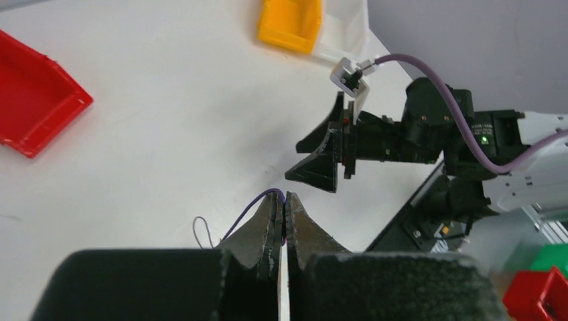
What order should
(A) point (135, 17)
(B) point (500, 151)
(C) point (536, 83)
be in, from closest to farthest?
(B) point (500, 151)
(A) point (135, 17)
(C) point (536, 83)

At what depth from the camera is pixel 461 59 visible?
0.707m

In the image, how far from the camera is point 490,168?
1.041ft

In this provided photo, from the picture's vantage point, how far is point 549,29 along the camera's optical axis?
56.6cm

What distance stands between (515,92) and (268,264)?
830 mm

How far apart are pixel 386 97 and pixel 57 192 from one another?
0.683 meters

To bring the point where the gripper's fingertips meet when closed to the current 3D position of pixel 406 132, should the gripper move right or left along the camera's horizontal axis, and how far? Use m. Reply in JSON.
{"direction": "right", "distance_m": 0.143}

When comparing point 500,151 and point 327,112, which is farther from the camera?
point 327,112

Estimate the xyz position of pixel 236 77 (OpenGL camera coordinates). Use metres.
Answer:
(-0.106, 0.173, -0.586)

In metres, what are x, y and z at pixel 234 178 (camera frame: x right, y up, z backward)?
(-0.096, -0.029, -0.514)

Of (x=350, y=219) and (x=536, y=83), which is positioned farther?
(x=536, y=83)

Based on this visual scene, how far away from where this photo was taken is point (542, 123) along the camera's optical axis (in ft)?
1.071

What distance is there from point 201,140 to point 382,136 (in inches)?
12.32

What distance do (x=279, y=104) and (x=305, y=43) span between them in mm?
154

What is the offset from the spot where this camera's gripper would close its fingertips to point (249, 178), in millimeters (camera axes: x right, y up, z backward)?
(-69, -11, -375)

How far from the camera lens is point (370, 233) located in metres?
0.571

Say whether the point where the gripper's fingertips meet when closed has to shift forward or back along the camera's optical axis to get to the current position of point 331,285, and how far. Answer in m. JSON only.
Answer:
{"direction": "back", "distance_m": 0.119}

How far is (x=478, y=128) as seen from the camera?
336 mm

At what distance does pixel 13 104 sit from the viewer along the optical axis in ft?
1.392

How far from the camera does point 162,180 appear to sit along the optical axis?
0.472m

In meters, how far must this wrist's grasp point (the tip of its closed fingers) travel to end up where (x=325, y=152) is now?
0.238

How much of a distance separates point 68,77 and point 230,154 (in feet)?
0.869

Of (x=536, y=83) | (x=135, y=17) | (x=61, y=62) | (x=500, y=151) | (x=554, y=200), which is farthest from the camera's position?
(x=536, y=83)

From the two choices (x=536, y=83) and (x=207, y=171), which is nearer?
(x=207, y=171)

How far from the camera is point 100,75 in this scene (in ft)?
1.619

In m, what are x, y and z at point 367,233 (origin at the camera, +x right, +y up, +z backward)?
(0.157, -0.143, -0.569)

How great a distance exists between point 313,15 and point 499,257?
0.703m
